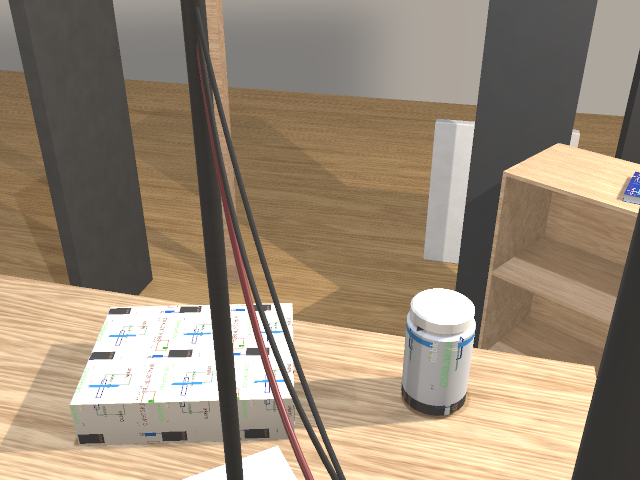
I'm wondering whether the jar is less wide than 30 mm. Return a boolean. Answer: false
Give an estimate of the overall length of the jar. Answer in mm. Answer: 132 mm
Along the viewing direction, how far away is the jar, in mm? Answer: 644 mm
Say the depth of the box. Answer in mm. Answer: 663 mm
